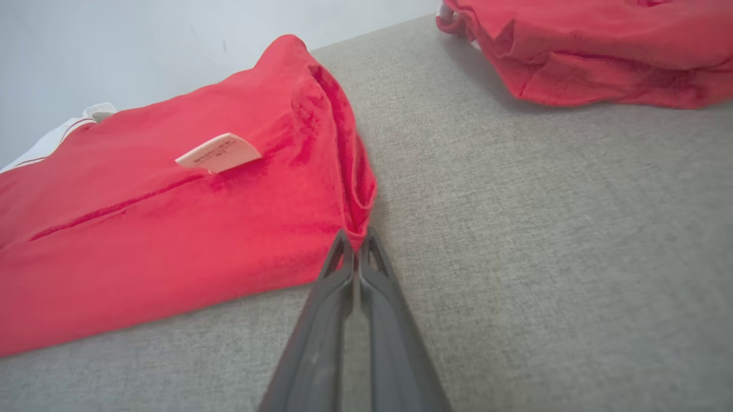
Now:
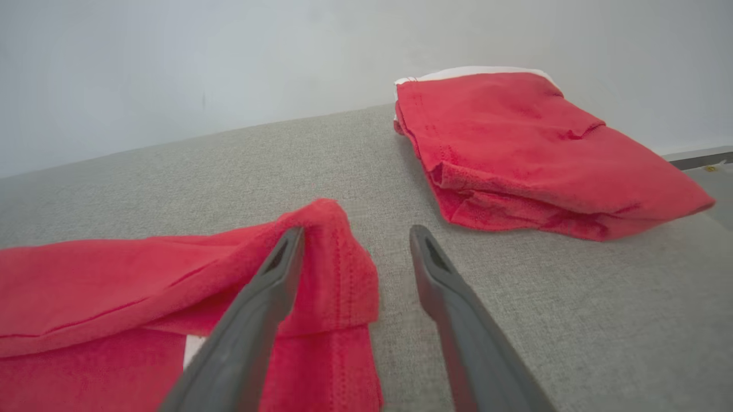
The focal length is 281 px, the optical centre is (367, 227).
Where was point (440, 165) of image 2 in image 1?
[510, 22]
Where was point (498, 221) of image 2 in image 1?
[576, 92]
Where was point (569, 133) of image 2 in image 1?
[647, 1]
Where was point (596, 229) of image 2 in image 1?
[691, 92]
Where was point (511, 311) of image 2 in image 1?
[601, 180]
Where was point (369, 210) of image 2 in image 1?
[421, 106]
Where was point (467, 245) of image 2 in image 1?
[539, 124]
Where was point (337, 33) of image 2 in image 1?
out of view
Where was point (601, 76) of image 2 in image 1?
out of view
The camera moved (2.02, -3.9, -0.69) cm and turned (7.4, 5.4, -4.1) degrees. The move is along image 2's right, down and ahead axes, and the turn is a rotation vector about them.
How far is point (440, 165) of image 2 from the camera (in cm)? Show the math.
Same point in image 1: (510, 22)
Lens distortion: small
Corrected for the turn = (510, 22) rotated by (-7.4, -5.4, 4.1) degrees = (480, 88)
Shift in y = 88 - 165 = -77 px
Pixels from centre = 88 - 227 = -139 px
Depth = (focal length × move down - pixels from centre × move ahead) / shift = (281 × (-3.9) - (-139) × (-0.69)) / (-77) = (-1095.9 - 95.91) / (-77) = -1191.81 / (-77) = 15.5 cm
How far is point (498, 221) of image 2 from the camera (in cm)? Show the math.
Same point in image 1: (576, 92)
Lens distortion: small
Corrected for the turn = (576, 92) rotated by (-7.4, -5.4, 4.1) degrees = (536, 153)
Shift in y = 153 - 221 = -68 px
Pixels from centre = 153 - 227 = -74 px
Depth = (focal length × move down - pixels from centre × move ahead) / shift = (281 × (-3.9) - (-74) × (-0.69)) / (-68) = (-1095.9 - 51.06) / (-68) = -1146.96 / (-68) = 16.9 cm
